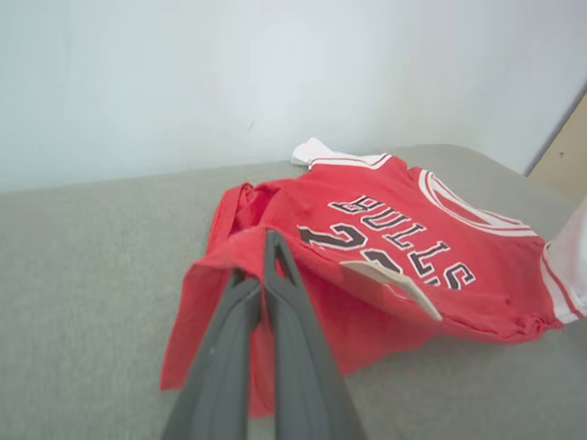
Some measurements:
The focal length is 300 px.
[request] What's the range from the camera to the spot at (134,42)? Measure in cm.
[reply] 39.3 centimeters
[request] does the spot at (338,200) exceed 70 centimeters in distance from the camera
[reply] no
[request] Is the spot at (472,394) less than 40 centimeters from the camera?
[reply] yes
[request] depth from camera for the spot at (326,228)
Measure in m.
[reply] 0.315 meters
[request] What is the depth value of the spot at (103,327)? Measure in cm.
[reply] 17.6 centimeters
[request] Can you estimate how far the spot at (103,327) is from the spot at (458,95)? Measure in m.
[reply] 0.910 meters
